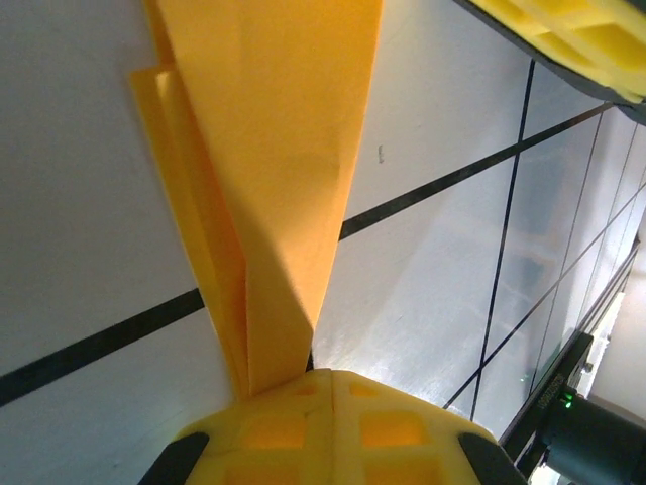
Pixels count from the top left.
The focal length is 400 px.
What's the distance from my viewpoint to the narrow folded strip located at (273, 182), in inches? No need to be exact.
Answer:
About 3 in.
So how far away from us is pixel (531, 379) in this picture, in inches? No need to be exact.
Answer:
About 11 in.
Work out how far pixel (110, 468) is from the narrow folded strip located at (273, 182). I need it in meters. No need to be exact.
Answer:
About 0.05 m.
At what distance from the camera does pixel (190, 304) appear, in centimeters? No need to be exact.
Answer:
About 6 cm.
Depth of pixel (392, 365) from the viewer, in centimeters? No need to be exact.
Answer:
About 12 cm.
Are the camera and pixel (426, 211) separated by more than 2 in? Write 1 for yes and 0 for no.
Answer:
1
